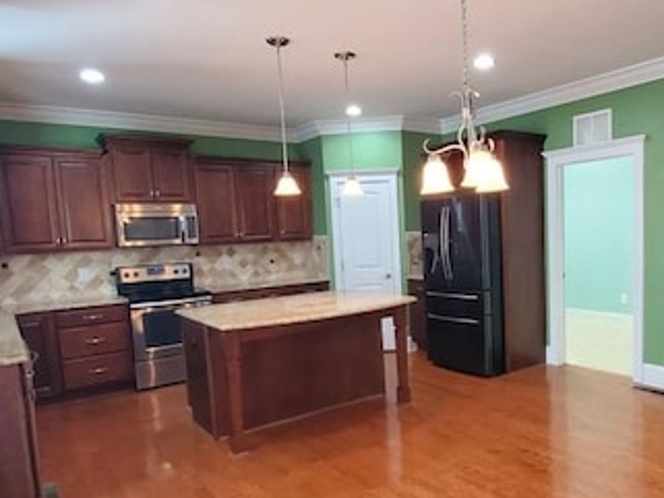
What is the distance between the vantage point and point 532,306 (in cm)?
523

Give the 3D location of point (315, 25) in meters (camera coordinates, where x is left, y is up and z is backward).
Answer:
(0.06, 1.36, -3.57)

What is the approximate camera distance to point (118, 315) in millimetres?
5502

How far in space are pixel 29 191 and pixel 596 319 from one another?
6894 millimetres

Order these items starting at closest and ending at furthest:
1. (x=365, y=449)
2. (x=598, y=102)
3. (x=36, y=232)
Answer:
(x=365, y=449), (x=598, y=102), (x=36, y=232)

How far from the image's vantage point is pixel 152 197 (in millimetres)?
5918

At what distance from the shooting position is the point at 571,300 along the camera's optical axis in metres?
8.05

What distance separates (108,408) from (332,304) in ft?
7.46

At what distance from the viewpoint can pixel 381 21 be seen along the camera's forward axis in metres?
3.49

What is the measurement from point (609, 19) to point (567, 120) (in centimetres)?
179

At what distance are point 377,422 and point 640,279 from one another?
8.50 ft

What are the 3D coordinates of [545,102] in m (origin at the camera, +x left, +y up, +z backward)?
(-2.13, 1.44, -5.23)

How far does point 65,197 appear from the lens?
567 cm

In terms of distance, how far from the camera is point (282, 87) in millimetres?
5071

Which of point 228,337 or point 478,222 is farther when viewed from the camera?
point 478,222

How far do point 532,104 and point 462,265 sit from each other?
1.80m

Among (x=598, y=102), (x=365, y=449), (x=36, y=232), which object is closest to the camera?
(x=365, y=449)

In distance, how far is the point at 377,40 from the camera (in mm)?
3820

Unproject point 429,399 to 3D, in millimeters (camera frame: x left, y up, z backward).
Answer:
(-856, -1301, -4530)

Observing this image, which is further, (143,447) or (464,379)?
(464,379)

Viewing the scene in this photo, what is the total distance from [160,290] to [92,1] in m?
3.21

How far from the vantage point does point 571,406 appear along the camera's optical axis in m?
4.02

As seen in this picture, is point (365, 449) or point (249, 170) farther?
point (249, 170)
